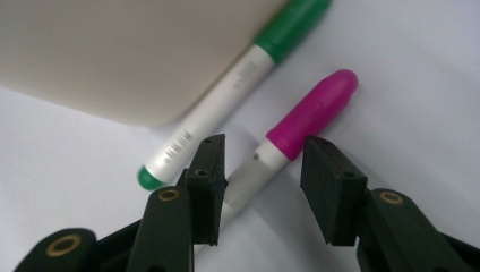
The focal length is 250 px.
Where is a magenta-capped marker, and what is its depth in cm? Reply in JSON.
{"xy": [320, 105], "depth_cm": 10.8}
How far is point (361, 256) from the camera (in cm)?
6.8
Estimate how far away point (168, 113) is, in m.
0.120
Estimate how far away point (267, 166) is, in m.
0.110
